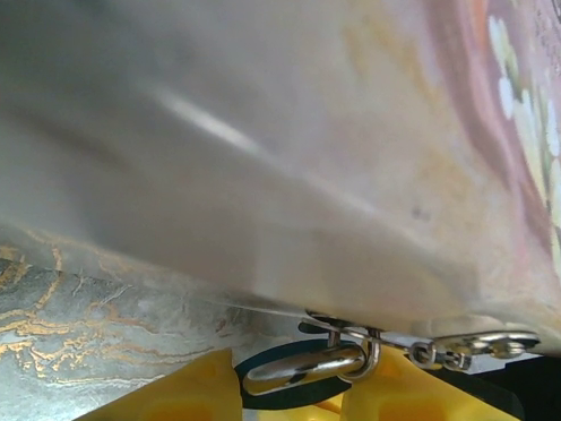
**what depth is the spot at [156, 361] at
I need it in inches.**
The depth is 5.9 inches.

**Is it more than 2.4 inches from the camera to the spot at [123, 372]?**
yep

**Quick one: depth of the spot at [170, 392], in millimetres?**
Around 73 millimetres.

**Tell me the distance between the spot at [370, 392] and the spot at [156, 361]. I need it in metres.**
About 0.098 metres, straight-line.

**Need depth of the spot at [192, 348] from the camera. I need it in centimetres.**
Around 16.0 centimetres.

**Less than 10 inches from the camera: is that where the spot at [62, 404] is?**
yep

